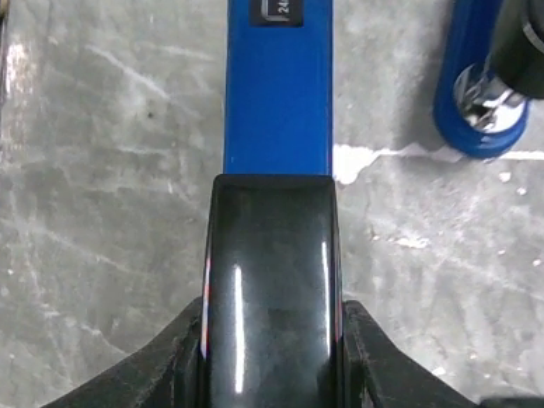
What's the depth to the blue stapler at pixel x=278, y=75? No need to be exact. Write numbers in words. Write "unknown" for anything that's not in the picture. fourteen centimetres
